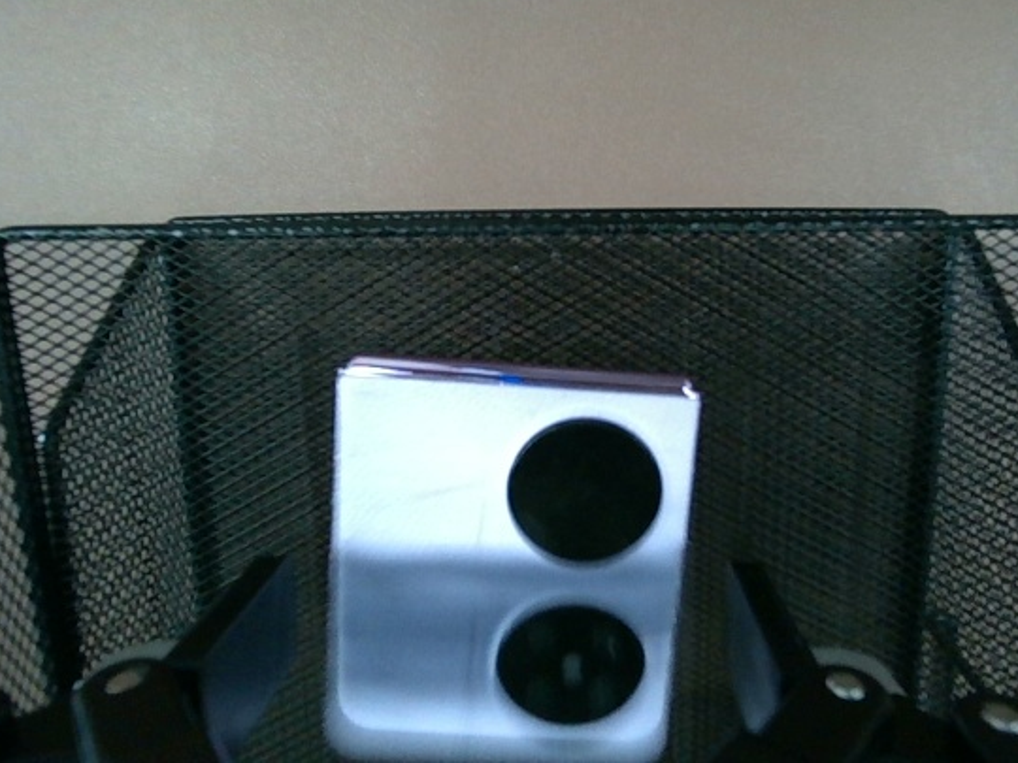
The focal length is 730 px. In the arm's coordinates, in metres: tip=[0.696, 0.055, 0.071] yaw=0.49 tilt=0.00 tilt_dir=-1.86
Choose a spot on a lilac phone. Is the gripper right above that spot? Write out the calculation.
Lilac phone: at (506, 562)
Where the gripper would land: (516, 579)
Gap right in the image: about -0.002 m
Gap up in the image: about 0.010 m
Image right, in the arm's axes = (cos(yaw), sin(yaw)) = (cos(0.49), sin(0.49)) = (0.882, 0.471)
Image up, in the arm's axes = (-sin(yaw), cos(yaw)) = (-0.471, 0.882)
Move = gap right * image right + gap up * image up = -0.002 * (0.882, 0.471) + 0.010 * (-0.471, 0.882) = (-0.006, 0.008) m
New position = tip + move = (0.696, 0.055) + (-0.006, 0.008) = (0.690, 0.063) m
Length of the move = sqrt((-0.006)^2 + 0.008^2) = 0.010 m
Lined up (within 0.02 m)? 0.010 < 0.02, so yes
